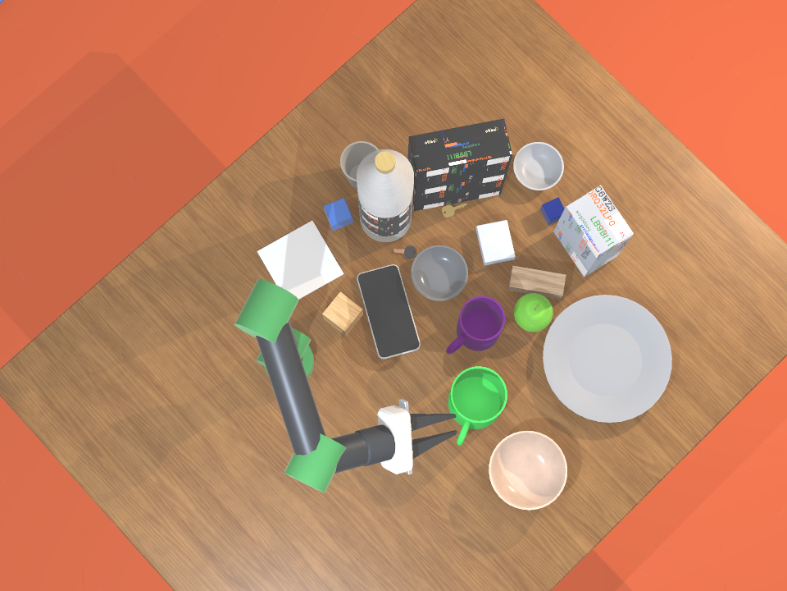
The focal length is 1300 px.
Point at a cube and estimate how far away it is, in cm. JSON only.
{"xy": [343, 313], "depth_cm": 212.4}
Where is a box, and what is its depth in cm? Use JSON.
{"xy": [459, 163], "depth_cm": 199.6}
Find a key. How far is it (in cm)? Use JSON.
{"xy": [451, 210], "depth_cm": 220.5}
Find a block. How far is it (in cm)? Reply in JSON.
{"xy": [338, 214], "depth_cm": 216.8}
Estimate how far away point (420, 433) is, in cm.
213.1
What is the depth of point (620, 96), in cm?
225.2
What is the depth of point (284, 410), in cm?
173.7
